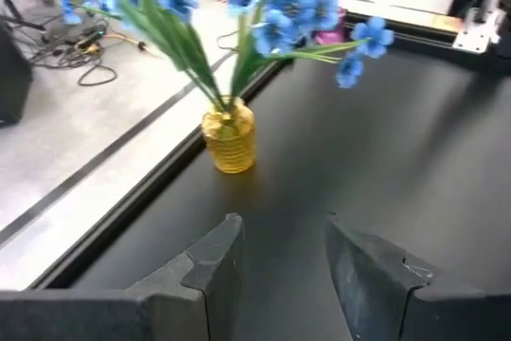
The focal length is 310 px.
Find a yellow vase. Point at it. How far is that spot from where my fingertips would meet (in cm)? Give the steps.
Where the fingertips would meet: pixel (286, 227), depth: about 11.0 cm
Yellow vase: pixel (227, 127), depth: about 39.7 cm
Forward = object depth - fingertip depth = 39.7 - 11.0 = 28.7 cm
Right of the fingertips: about -5.0 cm
Down from the fingertips: about -7.9 cm
Distance = sqrt(forward^2 + right^2 + down^2) = sqrt(28.7^2 + (-5.0)^2 + (-7.9)^2) = 30.2 cm
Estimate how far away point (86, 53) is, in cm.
239.9
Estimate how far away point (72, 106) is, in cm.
199.6
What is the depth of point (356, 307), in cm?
8.0
